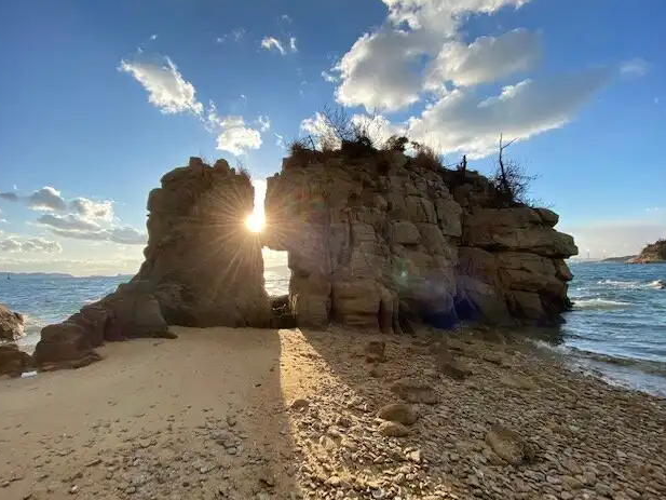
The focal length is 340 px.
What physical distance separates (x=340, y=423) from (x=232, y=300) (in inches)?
359

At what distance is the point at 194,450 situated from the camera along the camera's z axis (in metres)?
5.23

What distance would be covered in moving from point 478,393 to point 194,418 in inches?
245

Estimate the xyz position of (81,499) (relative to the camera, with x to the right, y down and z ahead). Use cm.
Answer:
(-315, 312, 427)

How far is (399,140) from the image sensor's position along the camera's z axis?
18956 millimetres

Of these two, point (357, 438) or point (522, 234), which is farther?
point (522, 234)

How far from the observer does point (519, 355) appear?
11985 millimetres

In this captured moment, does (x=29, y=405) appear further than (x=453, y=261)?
No

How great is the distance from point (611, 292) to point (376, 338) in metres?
34.5

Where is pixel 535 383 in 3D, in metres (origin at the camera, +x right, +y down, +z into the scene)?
(5.34, 3.52, 9.05)

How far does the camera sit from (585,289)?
3850cm

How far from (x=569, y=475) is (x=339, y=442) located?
345cm

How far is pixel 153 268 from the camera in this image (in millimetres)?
14454

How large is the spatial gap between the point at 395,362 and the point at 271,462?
18.3 ft

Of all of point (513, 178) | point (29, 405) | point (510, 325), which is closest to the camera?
point (29, 405)

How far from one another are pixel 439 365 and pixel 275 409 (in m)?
5.26

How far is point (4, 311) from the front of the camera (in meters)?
18.4

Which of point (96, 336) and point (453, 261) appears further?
point (453, 261)

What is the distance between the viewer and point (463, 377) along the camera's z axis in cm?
904

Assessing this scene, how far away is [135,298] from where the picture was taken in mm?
12468

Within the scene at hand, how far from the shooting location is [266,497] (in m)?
4.41

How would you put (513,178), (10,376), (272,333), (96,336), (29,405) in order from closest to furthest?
(29,405), (10,376), (96,336), (272,333), (513,178)

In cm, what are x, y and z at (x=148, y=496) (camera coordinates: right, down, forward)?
(-234, 312, 432)
